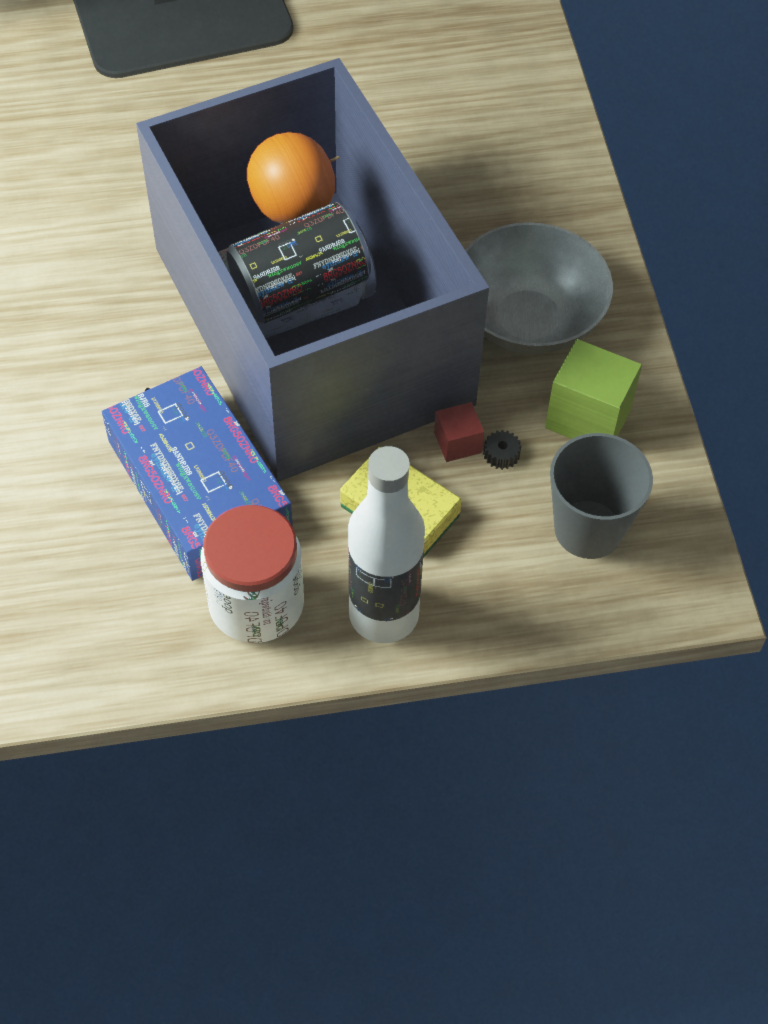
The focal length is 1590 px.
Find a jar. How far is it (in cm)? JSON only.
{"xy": [253, 573], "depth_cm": 125.9}
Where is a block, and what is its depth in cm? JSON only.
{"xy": [458, 432], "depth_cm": 141.4}
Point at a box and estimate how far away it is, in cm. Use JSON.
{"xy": [189, 460], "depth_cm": 137.5}
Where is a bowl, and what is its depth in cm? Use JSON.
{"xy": [540, 286], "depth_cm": 154.1}
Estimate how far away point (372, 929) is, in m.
2.009
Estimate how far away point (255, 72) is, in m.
1.695
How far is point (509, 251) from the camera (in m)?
1.534
